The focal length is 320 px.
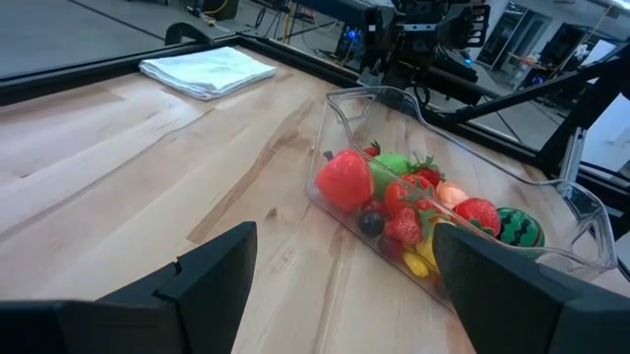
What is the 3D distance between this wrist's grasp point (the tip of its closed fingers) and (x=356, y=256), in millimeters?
213

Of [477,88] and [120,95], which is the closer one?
[120,95]

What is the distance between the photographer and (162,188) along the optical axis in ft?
1.01

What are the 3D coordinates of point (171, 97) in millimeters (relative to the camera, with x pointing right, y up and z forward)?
(-206, 117, 449)

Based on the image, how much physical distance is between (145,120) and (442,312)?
391 mm

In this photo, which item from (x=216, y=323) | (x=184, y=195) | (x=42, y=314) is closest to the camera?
(x=42, y=314)

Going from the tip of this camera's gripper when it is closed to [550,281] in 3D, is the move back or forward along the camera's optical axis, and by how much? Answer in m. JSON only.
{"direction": "back", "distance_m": 0.044}

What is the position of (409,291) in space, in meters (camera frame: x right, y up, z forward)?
(0.086, -0.104, 0.297)

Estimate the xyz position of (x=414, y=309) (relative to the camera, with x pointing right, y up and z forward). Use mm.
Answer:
(87, -115, 284)

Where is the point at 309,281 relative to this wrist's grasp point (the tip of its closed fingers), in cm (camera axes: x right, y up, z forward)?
(-1.7, -6.8, 16.4)

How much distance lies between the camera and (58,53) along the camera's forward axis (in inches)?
81.95

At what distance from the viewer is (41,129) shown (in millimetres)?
320

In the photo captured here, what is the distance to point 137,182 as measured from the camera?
0.30m

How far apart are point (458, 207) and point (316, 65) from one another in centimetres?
53.9

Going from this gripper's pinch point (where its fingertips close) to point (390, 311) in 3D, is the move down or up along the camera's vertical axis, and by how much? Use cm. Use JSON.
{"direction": "down", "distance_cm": 9.4}

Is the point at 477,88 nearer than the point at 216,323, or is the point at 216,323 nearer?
the point at 216,323

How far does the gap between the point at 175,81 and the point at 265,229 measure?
30.8 cm

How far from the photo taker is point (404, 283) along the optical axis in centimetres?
30.3

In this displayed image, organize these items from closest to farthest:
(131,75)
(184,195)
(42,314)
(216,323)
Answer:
1. (42,314)
2. (216,323)
3. (184,195)
4. (131,75)

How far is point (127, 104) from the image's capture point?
0.40m

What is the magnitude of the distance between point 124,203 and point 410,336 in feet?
0.89

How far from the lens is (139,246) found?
0.827 ft

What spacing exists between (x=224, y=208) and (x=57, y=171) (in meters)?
0.15

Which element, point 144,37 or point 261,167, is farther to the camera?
point 144,37

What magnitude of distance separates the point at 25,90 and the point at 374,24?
54.1 centimetres

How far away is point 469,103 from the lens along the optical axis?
1.03 metres

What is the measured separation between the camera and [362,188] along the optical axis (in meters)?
0.32
